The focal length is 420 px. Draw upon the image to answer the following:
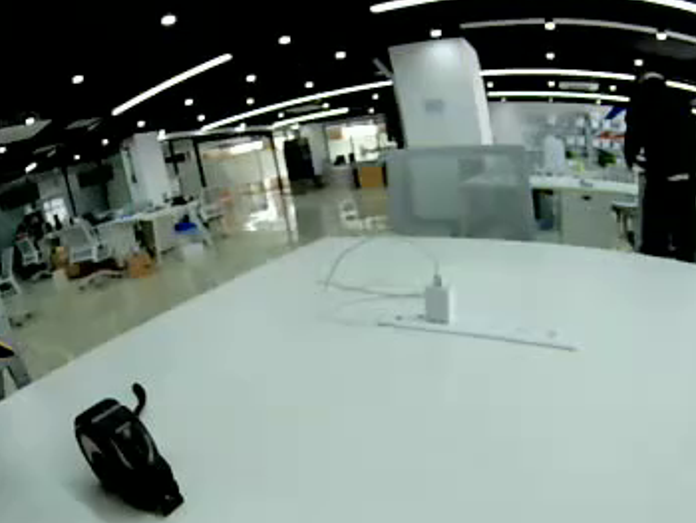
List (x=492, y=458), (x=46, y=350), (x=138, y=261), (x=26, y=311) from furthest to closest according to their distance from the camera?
(x=138, y=261)
(x=26, y=311)
(x=46, y=350)
(x=492, y=458)

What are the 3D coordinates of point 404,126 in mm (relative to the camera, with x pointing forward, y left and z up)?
(4889, -737, 1623)

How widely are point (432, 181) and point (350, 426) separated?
97.8cm

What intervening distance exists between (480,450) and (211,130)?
5.512 meters

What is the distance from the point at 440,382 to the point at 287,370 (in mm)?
188

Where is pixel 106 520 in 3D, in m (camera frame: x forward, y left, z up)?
(0.257, 0.192, -0.212)

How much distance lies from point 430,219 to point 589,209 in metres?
2.113

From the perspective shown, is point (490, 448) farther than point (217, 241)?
No

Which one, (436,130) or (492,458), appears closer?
(492,458)

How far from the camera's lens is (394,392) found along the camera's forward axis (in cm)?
43.5

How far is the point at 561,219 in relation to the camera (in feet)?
9.240

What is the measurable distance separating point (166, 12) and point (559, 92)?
551.8 cm

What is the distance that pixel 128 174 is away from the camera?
15.974 ft

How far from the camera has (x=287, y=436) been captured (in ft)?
1.218

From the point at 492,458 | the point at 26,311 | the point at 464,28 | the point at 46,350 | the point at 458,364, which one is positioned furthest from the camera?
the point at 464,28

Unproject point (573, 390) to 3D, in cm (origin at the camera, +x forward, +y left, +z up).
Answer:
(40.2, -25.5, -12.3)

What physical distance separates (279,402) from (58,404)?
1.035 feet

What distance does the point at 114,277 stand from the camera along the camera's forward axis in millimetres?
3979

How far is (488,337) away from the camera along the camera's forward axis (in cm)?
54.6

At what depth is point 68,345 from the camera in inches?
95.07

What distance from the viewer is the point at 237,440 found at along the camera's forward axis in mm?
368

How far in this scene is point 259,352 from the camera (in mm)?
559
